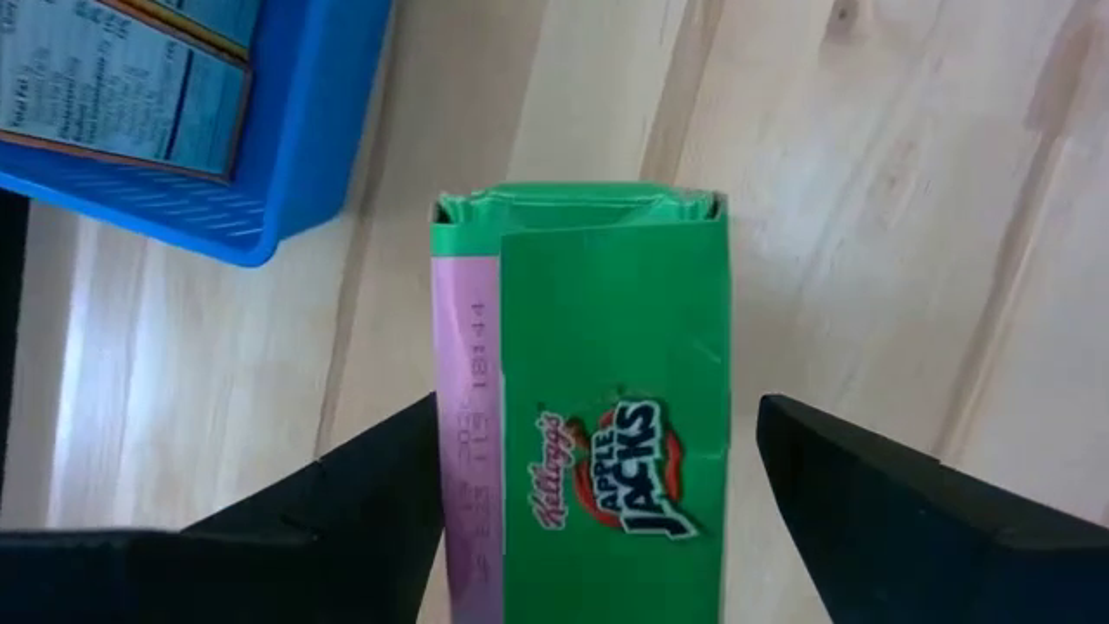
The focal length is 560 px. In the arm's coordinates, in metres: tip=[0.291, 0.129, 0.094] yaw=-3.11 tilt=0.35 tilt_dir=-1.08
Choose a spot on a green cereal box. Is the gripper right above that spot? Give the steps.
Green cereal box: pixel (581, 432)
Going straight down, the gripper lands at: (611, 415)
Offset right in the picture: about -0.002 m
Offset up in the picture: about 0.006 m (as if seen from straight overhead; perspective puts the point's pixel below the landing spot)
Picture right, in the arm's axes = (cos(yaw), sin(yaw)) = (cos(-3.11), sin(-3.11)) = (-1.000, -0.032)
Picture up, in the arm's axes = (-sin(yaw), cos(yaw)) = (0.032, -1.000)
Move = offset right * picture right + offset up * picture up = -0.002 * (-1.000, -0.032) + 0.006 * (0.032, -1.000) = (0.002, -0.006) m
New position = tip + move = (0.291, 0.129) + (0.002, -0.006) = (0.293, 0.123) m
Length of the move = sqrt(0.002^2 + (-0.006)^2) = 0.006 m
Lined up (within 0.02 m)? 0.006 < 0.02, so yes
